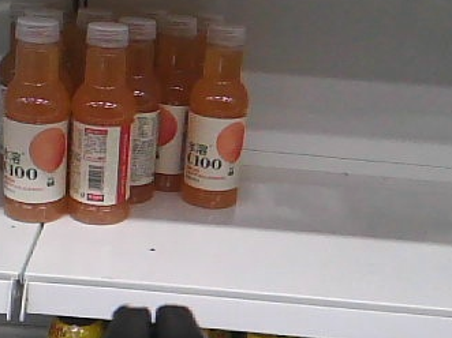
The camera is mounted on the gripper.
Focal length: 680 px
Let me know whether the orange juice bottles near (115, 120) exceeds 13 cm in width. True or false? False.
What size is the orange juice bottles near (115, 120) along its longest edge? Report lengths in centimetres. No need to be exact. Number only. 20
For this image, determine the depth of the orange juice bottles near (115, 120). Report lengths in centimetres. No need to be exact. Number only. 65
